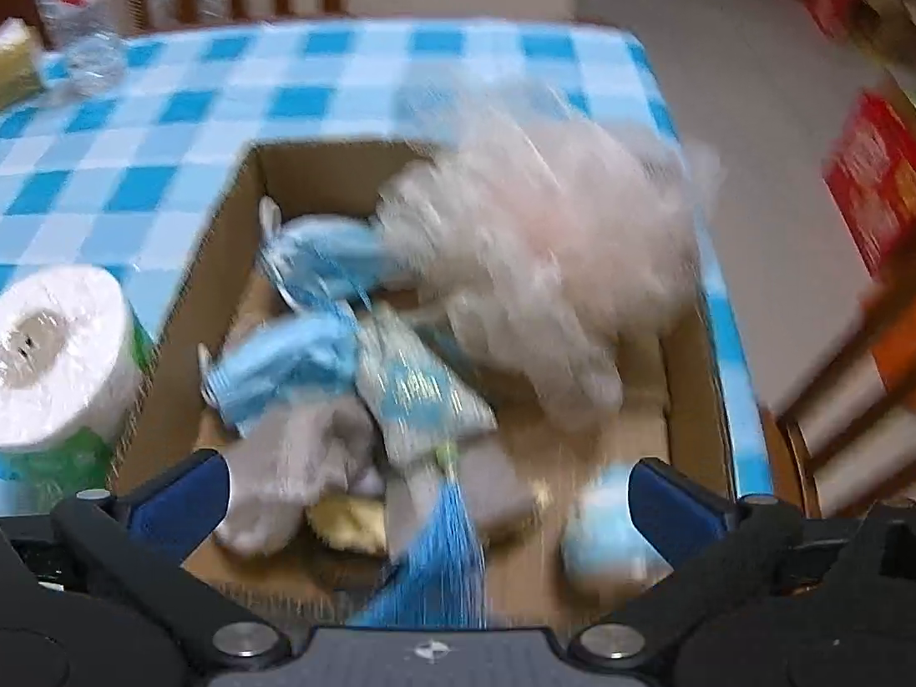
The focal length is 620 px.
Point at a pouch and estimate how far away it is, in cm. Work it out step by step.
Position in the image: (418, 395)
Endpoints: (365, 403), (448, 365)
Apparent span = √((448 - 365)² + (403 - 365)²) = 91 px
Actual span ≈ 3.9 cm
Distance from the camera = focal length · actual span / apparent span = 620 · 3.9 / 91 = 26.6 cm
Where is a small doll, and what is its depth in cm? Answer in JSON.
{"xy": [608, 544], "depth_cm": 22.3}
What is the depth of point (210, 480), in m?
0.128
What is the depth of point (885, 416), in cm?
51.1
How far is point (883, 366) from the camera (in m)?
1.169
